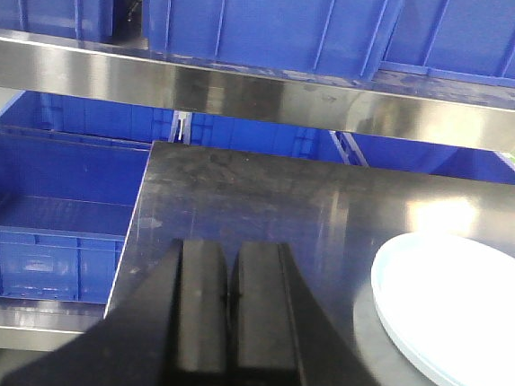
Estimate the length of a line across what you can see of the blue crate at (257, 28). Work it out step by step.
True span ≈ 31.8 cm
Endpoints: (144, 28), (392, 28)
Span in pixels = 392 - 144 = 248 px
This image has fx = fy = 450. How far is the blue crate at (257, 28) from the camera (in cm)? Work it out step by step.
Depth = focal length × true span / span in pixels = 450 × 31.8 / 248 = 57.7 cm
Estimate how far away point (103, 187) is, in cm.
108.4
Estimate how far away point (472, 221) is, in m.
0.517
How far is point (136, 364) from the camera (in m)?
0.066
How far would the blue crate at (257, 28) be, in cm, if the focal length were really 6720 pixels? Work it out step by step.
Depth = focal length × true span / span in pixels = 6720 × 31.8 / 248 = 861.7 cm
